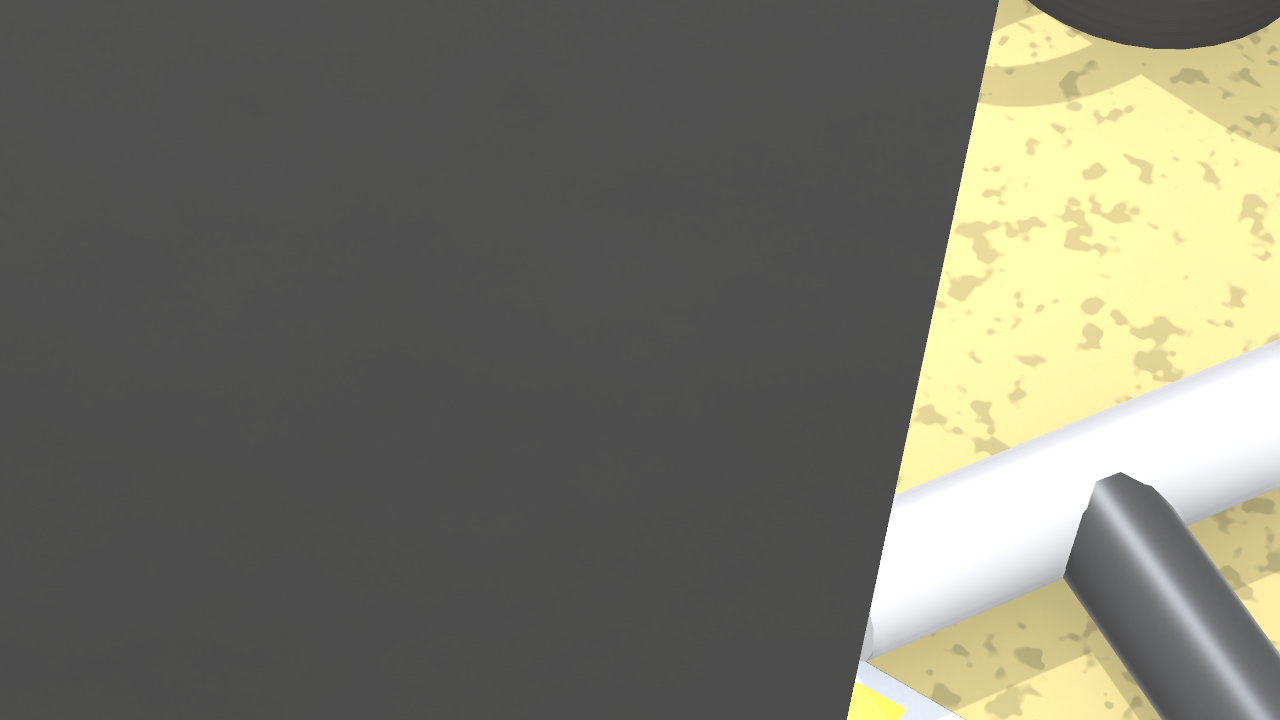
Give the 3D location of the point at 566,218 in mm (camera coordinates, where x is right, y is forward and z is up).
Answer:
(-9, 451, 17)

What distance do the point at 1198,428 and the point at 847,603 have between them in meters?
0.201

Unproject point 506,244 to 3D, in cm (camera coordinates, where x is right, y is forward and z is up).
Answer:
(-1.7, 45.5, 1.4)

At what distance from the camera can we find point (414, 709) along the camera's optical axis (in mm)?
541

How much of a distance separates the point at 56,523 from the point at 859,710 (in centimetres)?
23.1

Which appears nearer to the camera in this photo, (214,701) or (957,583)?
(214,701)

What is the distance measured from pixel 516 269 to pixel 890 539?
0.782 feet

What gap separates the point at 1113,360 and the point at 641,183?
0.317 m

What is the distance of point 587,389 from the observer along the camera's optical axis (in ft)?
1.572

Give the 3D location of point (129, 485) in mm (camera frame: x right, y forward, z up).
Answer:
(-69, 494, -17)

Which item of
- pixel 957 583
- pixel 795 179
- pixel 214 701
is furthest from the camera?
pixel 957 583

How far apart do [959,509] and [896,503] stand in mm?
12

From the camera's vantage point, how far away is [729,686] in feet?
1.765

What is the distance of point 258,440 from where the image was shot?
1.595 feet

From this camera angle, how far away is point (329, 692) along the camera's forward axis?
537mm

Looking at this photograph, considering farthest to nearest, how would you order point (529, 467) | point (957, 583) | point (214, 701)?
point (957, 583), point (214, 701), point (529, 467)

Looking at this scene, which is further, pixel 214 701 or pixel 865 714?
pixel 865 714

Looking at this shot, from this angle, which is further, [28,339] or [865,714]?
[865,714]

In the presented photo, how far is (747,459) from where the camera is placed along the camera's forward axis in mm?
492

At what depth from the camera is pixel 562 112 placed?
0.435 m

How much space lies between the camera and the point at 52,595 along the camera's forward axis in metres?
0.514

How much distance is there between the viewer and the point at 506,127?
1.434ft

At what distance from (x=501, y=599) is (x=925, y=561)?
0.181 meters
